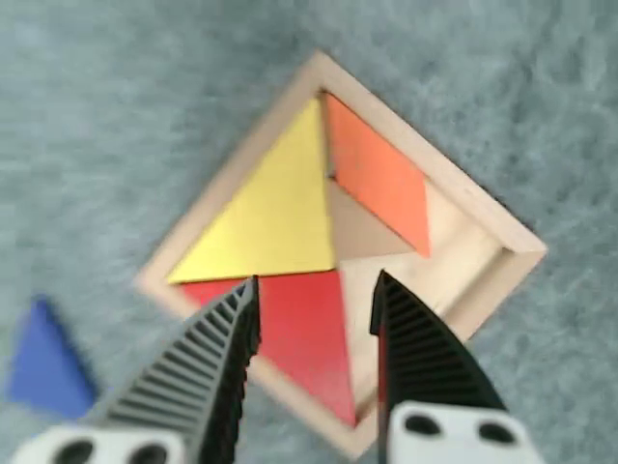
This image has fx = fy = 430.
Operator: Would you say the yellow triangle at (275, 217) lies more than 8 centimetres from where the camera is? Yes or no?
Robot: Yes.
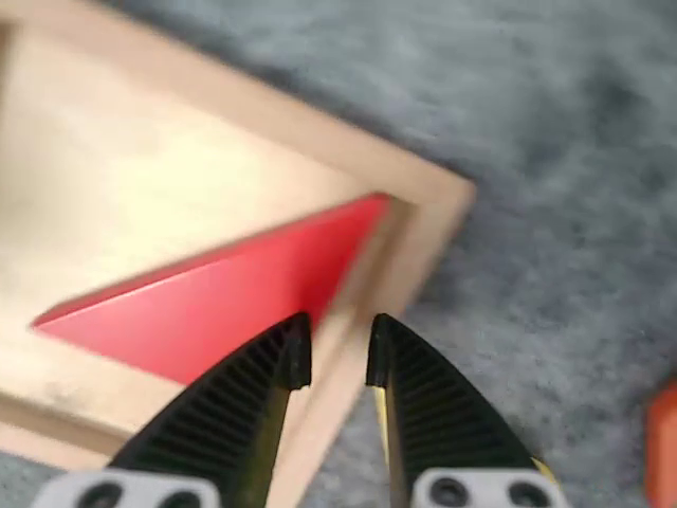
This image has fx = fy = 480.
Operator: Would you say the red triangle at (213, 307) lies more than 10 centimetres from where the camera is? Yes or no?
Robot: Yes.
